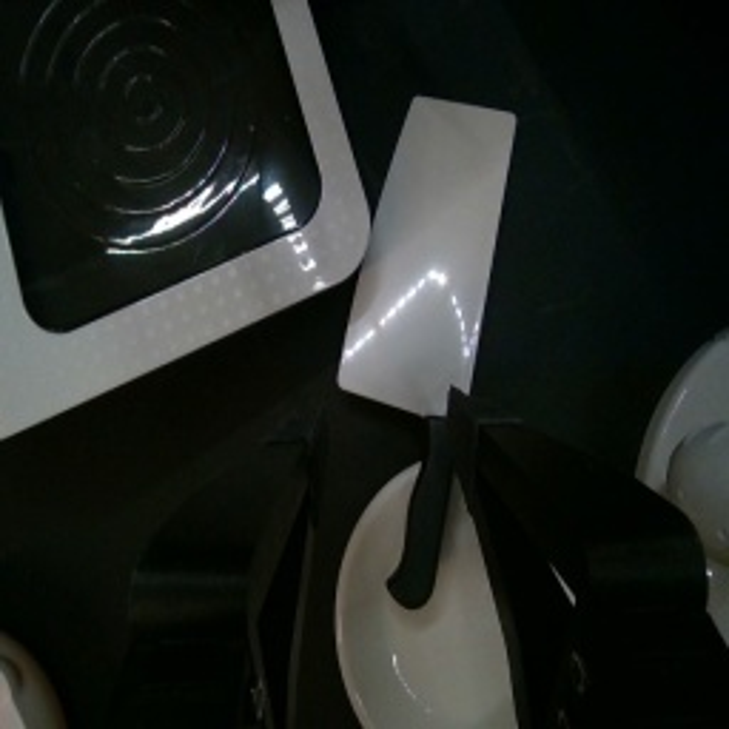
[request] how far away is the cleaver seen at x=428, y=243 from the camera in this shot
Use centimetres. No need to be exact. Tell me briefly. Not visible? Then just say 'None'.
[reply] Approximately 19 centimetres.
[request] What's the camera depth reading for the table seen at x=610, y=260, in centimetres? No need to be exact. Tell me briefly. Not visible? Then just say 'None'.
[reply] Looks like 18 centimetres.
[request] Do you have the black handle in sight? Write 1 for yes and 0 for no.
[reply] 1
